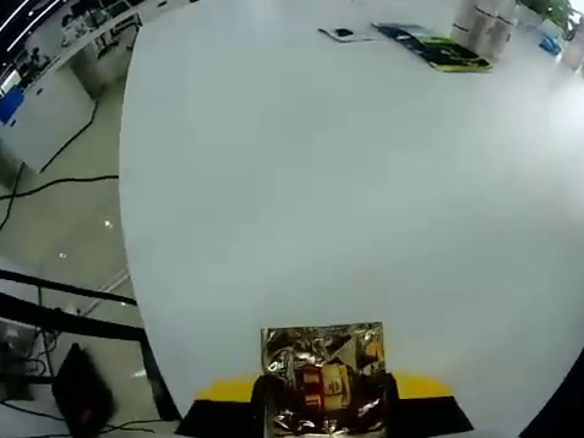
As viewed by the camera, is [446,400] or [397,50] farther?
[397,50]

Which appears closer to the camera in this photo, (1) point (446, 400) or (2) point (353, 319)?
(1) point (446, 400)

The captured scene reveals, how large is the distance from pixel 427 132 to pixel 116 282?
1.292m

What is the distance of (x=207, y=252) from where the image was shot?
152 millimetres

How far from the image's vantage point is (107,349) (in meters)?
0.853

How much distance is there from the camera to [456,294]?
0.121 metres

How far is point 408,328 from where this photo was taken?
117mm

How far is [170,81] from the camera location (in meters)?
0.272

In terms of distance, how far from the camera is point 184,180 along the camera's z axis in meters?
0.183

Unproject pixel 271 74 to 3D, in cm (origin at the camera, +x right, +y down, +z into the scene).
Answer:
(-2.5, -15.2, 23.9)

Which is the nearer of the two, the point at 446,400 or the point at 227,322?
the point at 446,400

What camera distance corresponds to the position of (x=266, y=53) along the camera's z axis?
0.268 m

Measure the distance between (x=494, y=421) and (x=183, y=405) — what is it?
7.27 inches

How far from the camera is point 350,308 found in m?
0.126

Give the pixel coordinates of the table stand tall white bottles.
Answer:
[485,3]

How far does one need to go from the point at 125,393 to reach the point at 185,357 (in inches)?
44.40

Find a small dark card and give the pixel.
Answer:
[343, 33]

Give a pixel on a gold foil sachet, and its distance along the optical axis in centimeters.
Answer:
[325,383], 9.9 centimeters

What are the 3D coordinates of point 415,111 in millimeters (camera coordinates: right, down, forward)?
(103, -97, 194)

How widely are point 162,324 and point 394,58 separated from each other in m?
0.337
